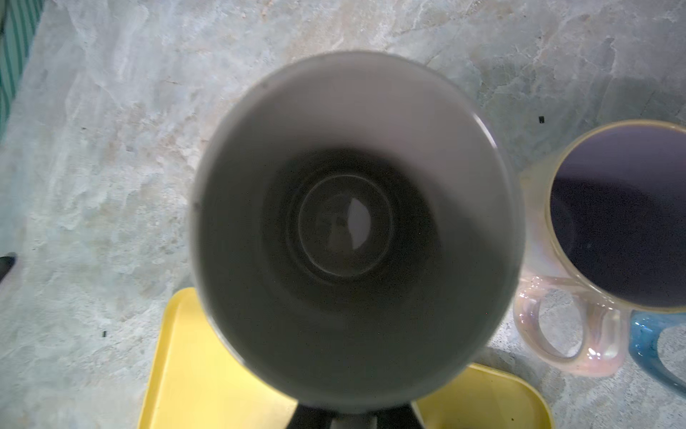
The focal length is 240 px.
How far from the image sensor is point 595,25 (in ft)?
0.790

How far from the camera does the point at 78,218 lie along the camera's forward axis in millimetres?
325

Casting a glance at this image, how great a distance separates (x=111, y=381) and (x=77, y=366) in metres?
0.053

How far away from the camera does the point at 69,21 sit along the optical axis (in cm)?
38.1

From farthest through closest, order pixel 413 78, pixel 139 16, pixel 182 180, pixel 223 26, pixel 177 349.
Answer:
pixel 139 16 → pixel 223 26 → pixel 182 180 → pixel 177 349 → pixel 413 78

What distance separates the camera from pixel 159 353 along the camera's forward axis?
26.3 centimetres

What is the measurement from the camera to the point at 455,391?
21.6 centimetres

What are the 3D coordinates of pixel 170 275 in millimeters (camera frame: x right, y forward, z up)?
(-218, 288, -72)

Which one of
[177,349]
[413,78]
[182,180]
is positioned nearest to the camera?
[413,78]

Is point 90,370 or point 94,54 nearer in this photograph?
point 90,370

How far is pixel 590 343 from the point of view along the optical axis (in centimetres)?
12.6

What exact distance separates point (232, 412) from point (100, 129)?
0.391m

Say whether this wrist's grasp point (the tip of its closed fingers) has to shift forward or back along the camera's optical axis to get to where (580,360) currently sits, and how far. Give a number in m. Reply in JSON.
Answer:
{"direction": "forward", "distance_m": 0.036}

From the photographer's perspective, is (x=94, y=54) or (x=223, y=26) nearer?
(x=223, y=26)

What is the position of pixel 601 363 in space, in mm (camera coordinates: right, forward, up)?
(130, 126, -75)

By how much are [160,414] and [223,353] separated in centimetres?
9.5

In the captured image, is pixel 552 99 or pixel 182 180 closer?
pixel 552 99

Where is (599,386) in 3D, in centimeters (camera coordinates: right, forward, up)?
(20.6, 20.1, -13.8)

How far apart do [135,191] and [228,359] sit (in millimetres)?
235

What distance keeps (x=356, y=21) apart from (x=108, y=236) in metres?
0.404

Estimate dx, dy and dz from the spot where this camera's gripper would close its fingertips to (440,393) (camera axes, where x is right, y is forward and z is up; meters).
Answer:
(0.080, 0.124, -0.104)

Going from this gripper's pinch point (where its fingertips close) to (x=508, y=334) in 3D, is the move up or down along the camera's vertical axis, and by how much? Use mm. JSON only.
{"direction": "down", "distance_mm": 54}

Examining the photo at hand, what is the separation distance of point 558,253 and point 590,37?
0.846 feet

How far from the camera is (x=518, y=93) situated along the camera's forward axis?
0.245m

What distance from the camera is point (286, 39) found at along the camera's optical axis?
0.997 feet

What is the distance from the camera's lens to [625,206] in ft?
0.532

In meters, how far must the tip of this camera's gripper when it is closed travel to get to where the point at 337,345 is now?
0.020
